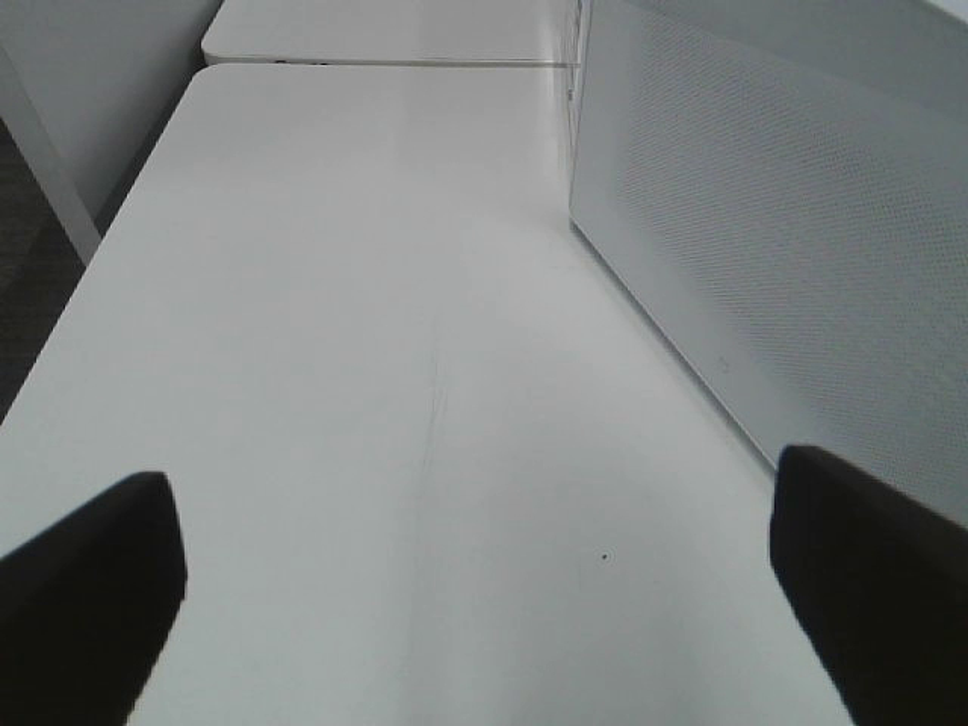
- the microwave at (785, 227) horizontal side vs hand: right
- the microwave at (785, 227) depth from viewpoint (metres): 0.341
